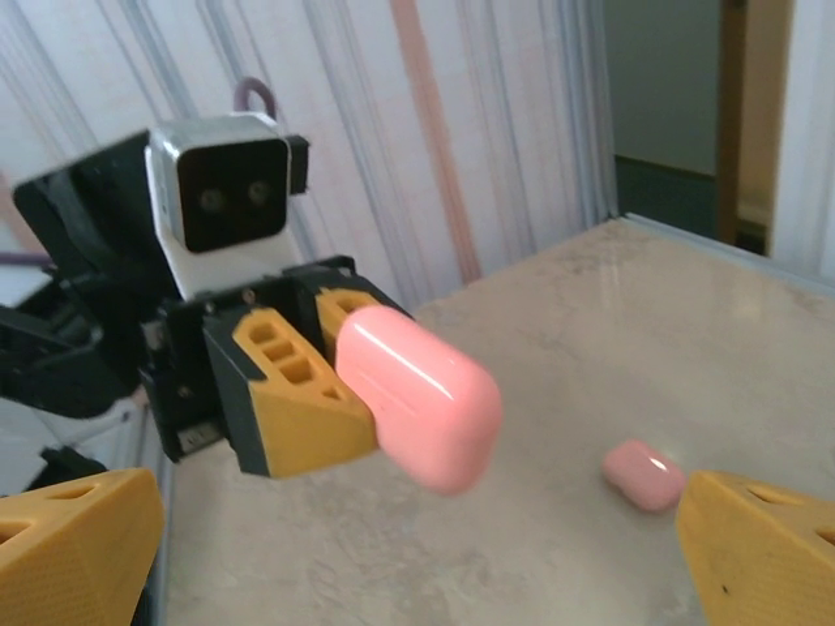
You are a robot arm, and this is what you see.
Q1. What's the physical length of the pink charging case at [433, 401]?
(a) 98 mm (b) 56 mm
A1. b

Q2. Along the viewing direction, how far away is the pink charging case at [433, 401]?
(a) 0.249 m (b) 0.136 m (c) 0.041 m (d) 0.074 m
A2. b

